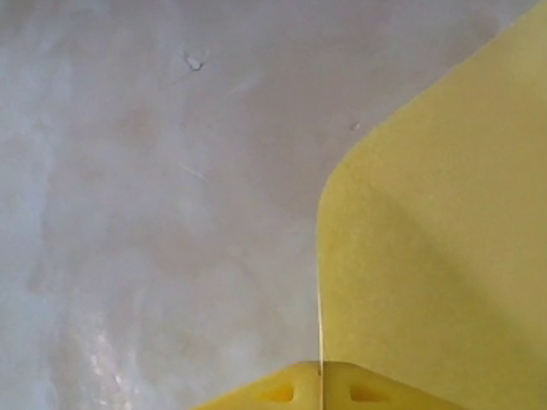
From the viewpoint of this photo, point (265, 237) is one hundred thirty-six millimetres away.
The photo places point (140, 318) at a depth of one hundred thirty-seven millimetres.
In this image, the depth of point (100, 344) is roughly one hundred thirty-eight millimetres.
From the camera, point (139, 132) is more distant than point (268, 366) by twenty-nine millimetres.
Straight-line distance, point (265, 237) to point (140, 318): thirty-three millimetres.
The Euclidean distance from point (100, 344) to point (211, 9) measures ninety millimetres.
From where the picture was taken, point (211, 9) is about one hundred sixty-three millimetres away.
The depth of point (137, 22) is one hundred sixty-nine millimetres.
